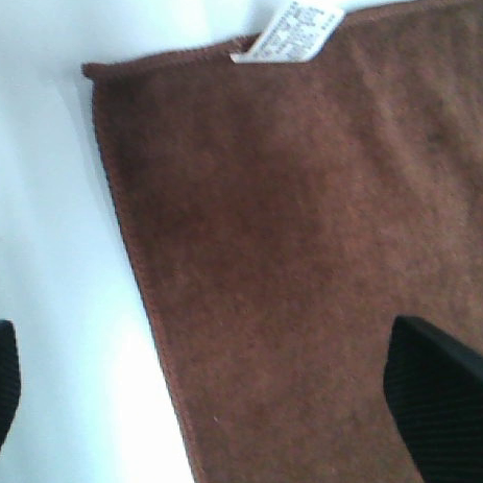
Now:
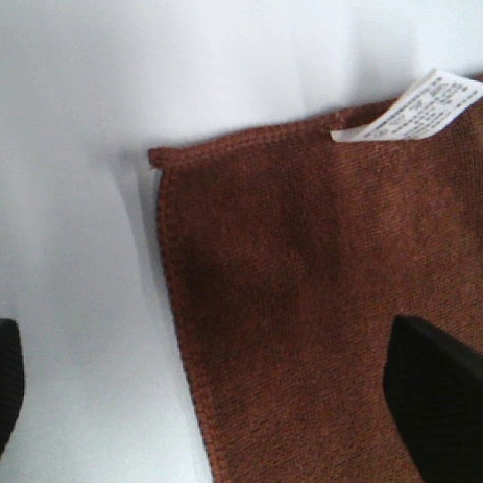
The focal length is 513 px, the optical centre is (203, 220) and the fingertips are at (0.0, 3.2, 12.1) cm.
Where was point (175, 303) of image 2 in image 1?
[118, 205]
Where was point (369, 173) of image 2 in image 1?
[266, 90]
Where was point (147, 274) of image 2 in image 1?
[92, 172]
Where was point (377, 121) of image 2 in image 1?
[258, 41]
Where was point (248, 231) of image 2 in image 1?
[169, 135]
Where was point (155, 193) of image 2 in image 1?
[91, 101]
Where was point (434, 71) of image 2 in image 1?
out of view
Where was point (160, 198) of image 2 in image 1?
[94, 103]
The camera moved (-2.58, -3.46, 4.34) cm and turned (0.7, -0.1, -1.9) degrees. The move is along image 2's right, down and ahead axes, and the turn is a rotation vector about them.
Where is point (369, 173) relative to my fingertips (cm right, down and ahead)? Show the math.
Match in image 1: (266, 90)
Lens distortion: small
Corrected for the turn = (266, 90) rotated by (-0.7, 0.1, 1.9) degrees = (271, 99)
Disparity in x = 271 - 369 = -98 px
Pixels from centre = 271 - 203 = 68 px
Depth = (focal length * move right - pixels from centre * move ahead) / disparity = (513 * (-2.58) - 68 * 4.34) / (-98) = (-1323.54 - 295.12) / (-98) = -1618.66 / (-98) = 16.5 cm
Right of the camera = (x - centre x) * depth / focal length = (369 - 203) * 16.5 / 513 = 5.3 cm
Down from the camera = (y - centre y) * depth / focal length = (173 - 220) * 16.5 / 513 = -1.5 cm
Offset = (right, down, depth) - fingertips = (5.3, -1.5, 16.5) - (0.0, 3.2, 12.1) = (5.3, -4.7, 4.4) cm
Between the fingers? no
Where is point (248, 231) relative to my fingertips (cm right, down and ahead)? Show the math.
Match in image 1: (169, 135)
Lens distortion: small
Corrected for the turn = (169, 135) rotated by (-0.7, 0.1, 1.9) degrees = (173, 140)
Disparity in y = 140 - 231 = -91 px
Pixels from centre = 140 - 220 = -80 px
Depth = (focal length * move down - pixels from centre * move ahead) / disparity = (513 * (-3.46) - (-80) * 4.34) / (-91) = (-1774.98 - (-347.2)) / (-91) = -1427.78 / (-91) = 15.7 cm
Right of the camera = (x - centre x) * depth / focal length = (248 - 203) * 15.7 / 513 = 1.4 cm
Down from the camera = (y - centre y) * depth / focal length = (231 - 220) * 15.7 / 513 = 0.3 cm
Offset = (right, down, depth) - fingertips = (1.4, 0.3, 15.7) - (0.0, 3.2, 12.1) = (1.4, -2.9, 3.6) cm
Between the fingers? no
